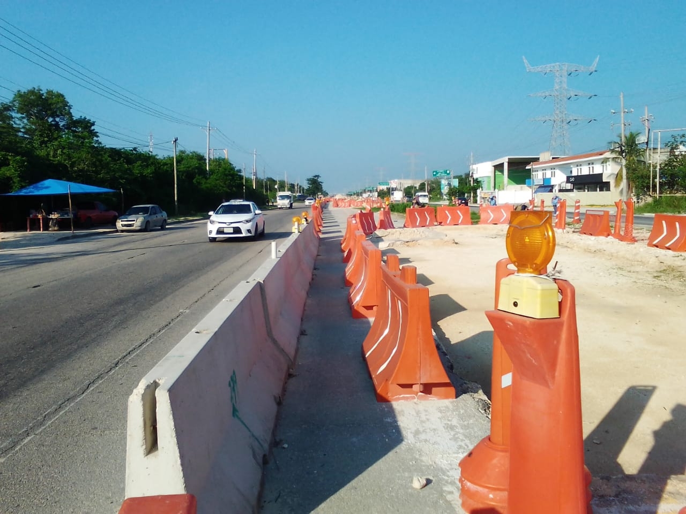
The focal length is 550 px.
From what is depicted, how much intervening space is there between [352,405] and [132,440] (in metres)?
2.59

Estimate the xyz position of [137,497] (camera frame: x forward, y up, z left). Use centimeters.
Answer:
(233, -103, 88)

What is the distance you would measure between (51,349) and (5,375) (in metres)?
0.94

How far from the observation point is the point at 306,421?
451cm

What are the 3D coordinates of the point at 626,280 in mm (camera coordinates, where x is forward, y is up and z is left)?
(11258, -492, -5851)

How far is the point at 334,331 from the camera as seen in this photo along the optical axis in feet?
24.2

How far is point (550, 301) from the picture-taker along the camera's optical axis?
2.33 meters

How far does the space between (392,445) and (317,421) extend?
747mm

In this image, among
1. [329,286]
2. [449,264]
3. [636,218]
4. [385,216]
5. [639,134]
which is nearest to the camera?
[329,286]

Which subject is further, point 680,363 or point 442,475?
point 680,363

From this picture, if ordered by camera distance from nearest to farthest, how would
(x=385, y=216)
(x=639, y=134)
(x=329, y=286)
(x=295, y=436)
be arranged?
1. (x=295, y=436)
2. (x=329, y=286)
3. (x=385, y=216)
4. (x=639, y=134)

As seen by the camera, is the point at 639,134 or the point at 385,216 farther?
the point at 639,134

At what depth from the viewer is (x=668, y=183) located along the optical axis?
4825 centimetres

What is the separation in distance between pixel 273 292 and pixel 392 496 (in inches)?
131

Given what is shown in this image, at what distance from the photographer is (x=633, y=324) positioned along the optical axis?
7.70 meters

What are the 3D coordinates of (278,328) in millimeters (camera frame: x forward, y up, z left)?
(6000, -786, 704)

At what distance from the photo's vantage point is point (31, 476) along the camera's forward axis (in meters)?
3.76

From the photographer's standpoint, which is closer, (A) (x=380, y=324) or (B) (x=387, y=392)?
(B) (x=387, y=392)

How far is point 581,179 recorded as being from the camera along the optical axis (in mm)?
63531

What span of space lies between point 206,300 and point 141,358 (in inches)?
137

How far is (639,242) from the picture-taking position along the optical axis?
16.9 meters

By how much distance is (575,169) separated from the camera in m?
69.1

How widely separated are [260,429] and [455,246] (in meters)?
15.6
